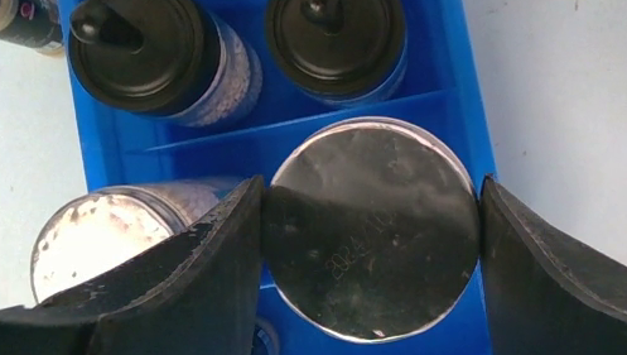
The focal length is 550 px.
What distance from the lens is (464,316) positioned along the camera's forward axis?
336mm

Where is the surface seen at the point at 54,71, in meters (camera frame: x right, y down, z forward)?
(-0.169, -0.071, 0.376)

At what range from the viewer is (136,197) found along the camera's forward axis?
0.207 m

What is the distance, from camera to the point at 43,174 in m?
0.380

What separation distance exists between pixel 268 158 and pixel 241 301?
0.235 meters

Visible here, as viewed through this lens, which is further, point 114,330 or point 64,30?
point 64,30

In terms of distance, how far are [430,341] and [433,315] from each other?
0.717ft

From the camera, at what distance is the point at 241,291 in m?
0.113

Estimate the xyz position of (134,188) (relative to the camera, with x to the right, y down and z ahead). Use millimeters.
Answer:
(-66, 4, 214)

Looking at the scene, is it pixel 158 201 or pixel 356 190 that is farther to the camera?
pixel 158 201

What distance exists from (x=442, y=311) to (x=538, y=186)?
0.735 feet

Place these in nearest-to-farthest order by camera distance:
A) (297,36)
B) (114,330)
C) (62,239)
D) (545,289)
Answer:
(114,330), (545,289), (62,239), (297,36)

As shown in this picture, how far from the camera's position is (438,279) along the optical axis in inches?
5.33

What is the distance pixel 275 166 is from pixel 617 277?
0.905ft

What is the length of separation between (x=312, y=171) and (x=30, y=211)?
30.5 centimetres

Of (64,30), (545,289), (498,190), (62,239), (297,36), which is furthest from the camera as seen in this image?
(64,30)

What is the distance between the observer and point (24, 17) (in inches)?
12.32

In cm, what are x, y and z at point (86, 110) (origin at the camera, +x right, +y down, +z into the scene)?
(-11.1, -3.4, 28.1)

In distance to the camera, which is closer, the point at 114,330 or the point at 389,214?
the point at 114,330

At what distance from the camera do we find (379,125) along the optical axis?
13.5cm

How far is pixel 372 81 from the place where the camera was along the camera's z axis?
0.232 metres

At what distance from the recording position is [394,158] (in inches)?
5.29

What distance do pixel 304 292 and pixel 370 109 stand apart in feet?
0.526
